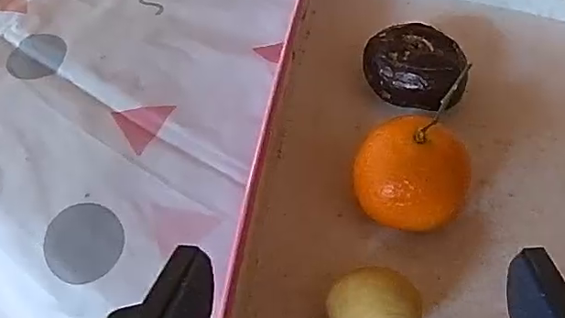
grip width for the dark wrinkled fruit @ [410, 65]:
3.9 cm
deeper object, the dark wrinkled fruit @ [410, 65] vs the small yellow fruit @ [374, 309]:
the dark wrinkled fruit
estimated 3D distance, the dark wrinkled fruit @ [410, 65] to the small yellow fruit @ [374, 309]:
10.4 cm
